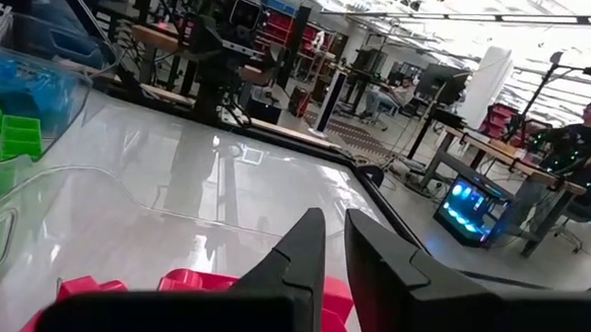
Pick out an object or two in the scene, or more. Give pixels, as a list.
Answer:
- person (586, 123)

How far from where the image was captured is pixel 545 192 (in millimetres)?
3145

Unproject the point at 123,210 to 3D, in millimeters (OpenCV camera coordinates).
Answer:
(-186, 48, 355)

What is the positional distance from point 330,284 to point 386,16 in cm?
512.4

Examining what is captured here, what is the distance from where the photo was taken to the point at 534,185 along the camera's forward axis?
307.5cm

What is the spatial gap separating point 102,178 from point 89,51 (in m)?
0.473

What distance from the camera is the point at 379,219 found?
0.586 metres

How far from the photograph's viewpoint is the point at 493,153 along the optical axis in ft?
10.645

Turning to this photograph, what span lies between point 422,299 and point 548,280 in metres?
3.859

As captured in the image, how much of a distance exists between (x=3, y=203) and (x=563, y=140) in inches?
160.59

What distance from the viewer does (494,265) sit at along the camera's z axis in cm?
279.6

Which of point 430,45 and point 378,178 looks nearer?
point 378,178

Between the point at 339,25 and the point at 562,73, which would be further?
the point at 339,25

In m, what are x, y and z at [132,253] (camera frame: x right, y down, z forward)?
(-0.152, 0.082, 0.305)

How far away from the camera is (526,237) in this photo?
10.989ft

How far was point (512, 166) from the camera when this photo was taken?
3.081m

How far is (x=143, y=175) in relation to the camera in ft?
1.416

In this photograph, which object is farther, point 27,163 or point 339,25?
point 339,25
